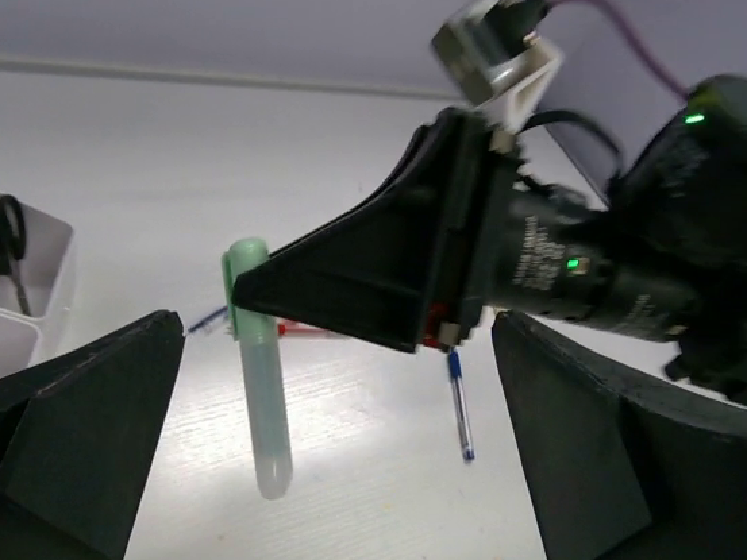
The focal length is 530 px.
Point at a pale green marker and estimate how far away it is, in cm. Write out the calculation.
Position in the image: (261, 398)
Edges: (242, 239), (274, 499)
Size in the image = √((274 − 242)² + (499 − 239)²) = 262 px
Real size ≈ 12.2 cm
Depth = focal length × real size ÷ size in the image = 530 × 12.2 ÷ 262 = 24.7 cm
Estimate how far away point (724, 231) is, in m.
0.197
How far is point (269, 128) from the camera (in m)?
0.684
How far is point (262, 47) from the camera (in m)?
0.734
